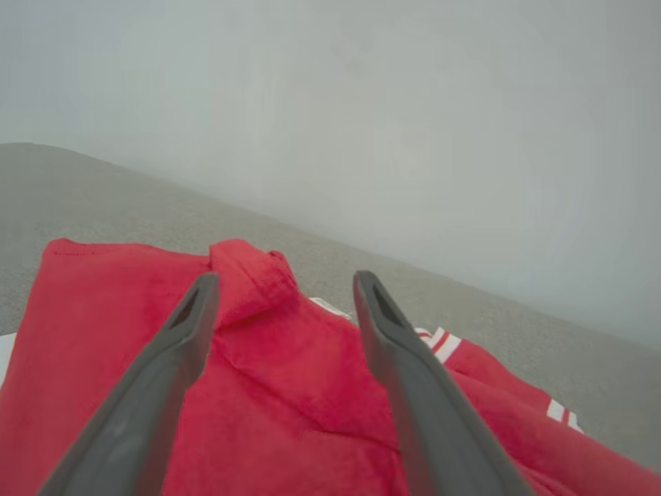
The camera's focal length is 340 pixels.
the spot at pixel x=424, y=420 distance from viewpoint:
6.6 cm
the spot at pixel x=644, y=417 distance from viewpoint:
23.9 cm
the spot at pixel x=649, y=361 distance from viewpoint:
30.3 cm
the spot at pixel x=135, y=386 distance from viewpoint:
6.4 cm
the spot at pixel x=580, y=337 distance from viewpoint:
30.5 cm
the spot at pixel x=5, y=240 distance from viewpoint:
21.7 cm
